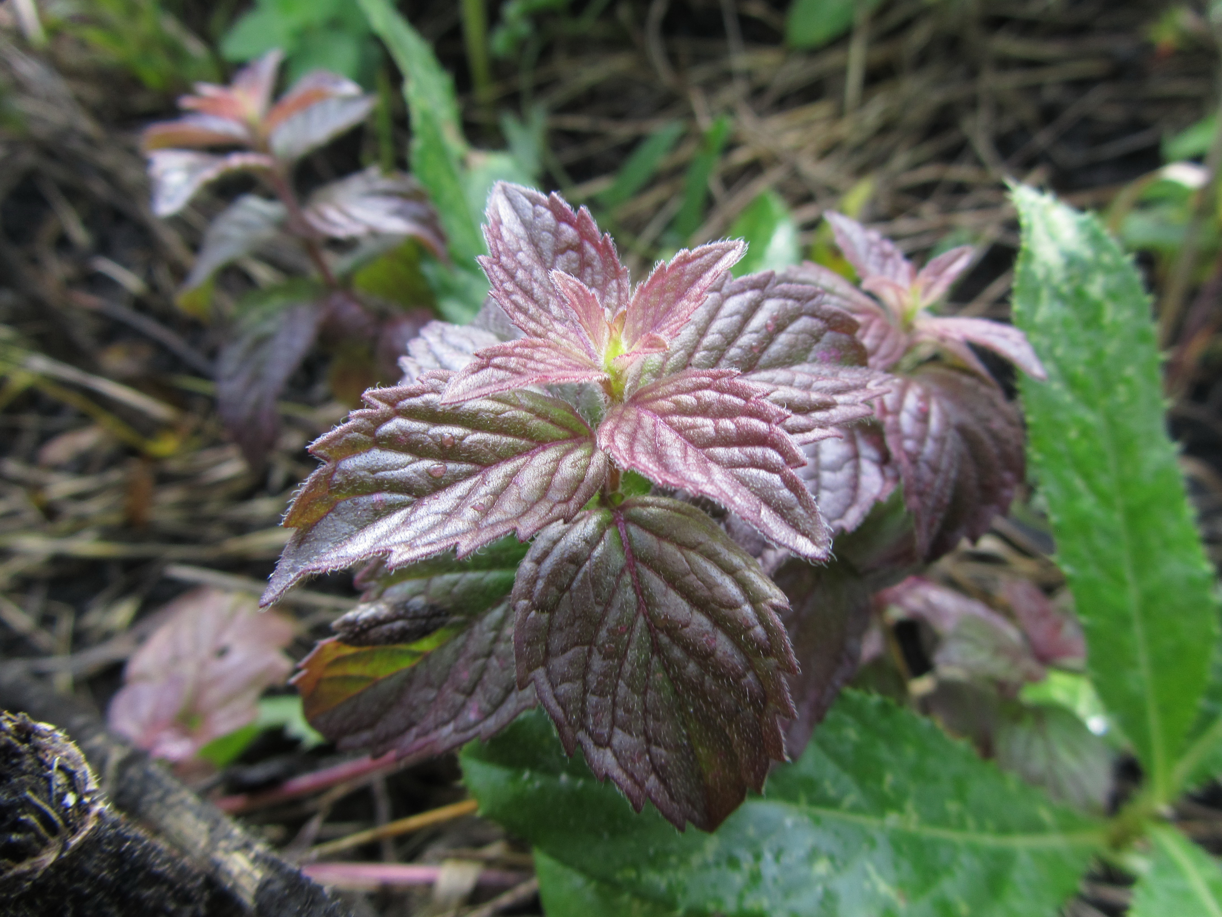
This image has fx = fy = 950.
1. What's the actual width across the purple leaf at pixel column 438, row 478?
About 1.6 centimetres.
